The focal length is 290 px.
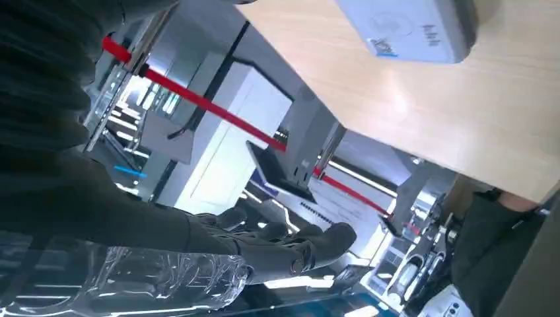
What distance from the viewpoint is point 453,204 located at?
7.200 feet

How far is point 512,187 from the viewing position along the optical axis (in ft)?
1.765

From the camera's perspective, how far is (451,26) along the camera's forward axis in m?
0.184
